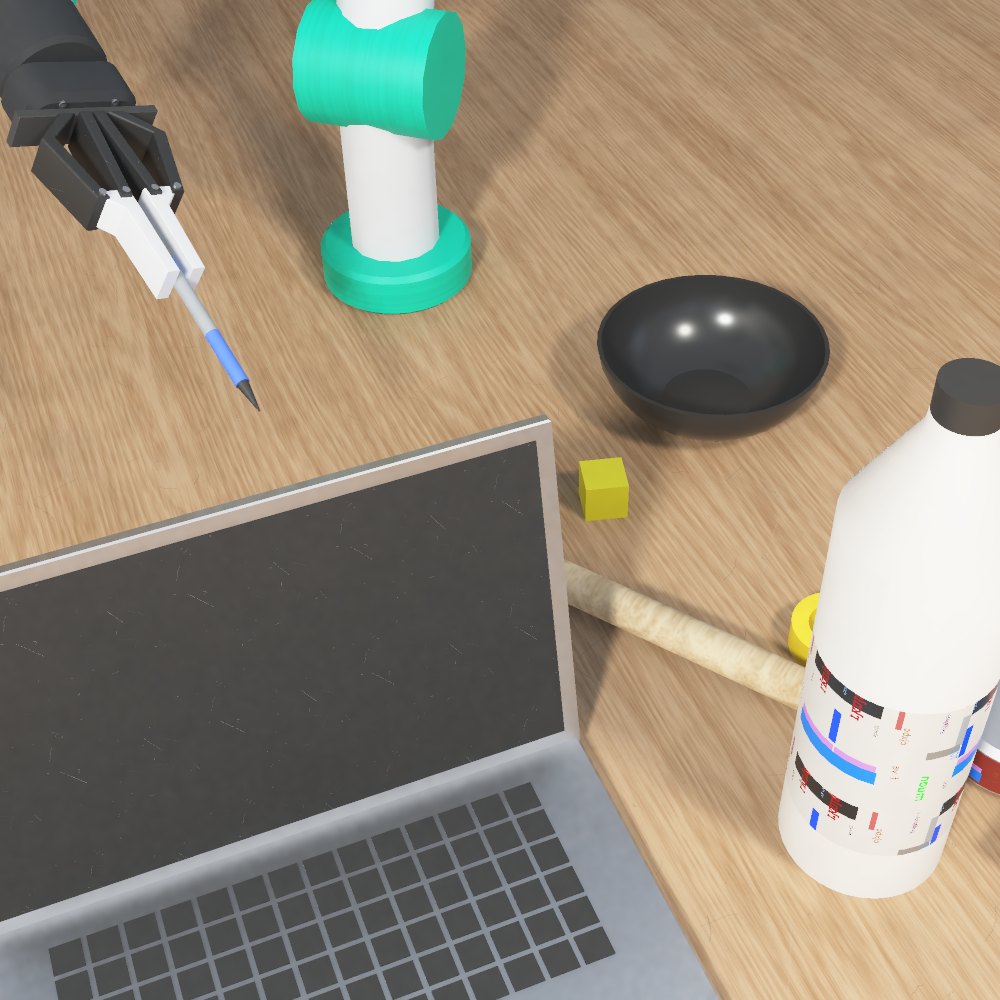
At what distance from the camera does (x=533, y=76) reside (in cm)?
140.9

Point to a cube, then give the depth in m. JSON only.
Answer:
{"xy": [603, 489], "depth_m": 0.955}

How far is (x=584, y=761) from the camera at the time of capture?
0.819m

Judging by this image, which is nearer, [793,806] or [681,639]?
[793,806]

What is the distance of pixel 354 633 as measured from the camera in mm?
739

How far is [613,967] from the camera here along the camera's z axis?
0.730 meters

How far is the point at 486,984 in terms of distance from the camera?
0.724 m

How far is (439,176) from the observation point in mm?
1284

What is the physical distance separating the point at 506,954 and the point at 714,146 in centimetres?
81.1

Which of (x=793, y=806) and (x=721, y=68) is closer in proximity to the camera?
(x=793, y=806)

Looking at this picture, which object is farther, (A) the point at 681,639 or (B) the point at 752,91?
(B) the point at 752,91

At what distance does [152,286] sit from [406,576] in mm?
242

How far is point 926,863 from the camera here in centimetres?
75.8

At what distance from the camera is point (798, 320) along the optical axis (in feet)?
3.454

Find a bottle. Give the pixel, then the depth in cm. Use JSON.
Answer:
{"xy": [901, 649], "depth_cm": 63.5}

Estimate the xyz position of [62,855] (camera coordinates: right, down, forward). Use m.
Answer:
(-0.220, 0.178, 0.740)

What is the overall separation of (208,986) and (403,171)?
0.601m

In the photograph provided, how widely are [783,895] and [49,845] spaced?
1.233 ft

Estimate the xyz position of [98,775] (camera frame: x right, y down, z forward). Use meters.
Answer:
(-0.197, 0.135, 0.724)
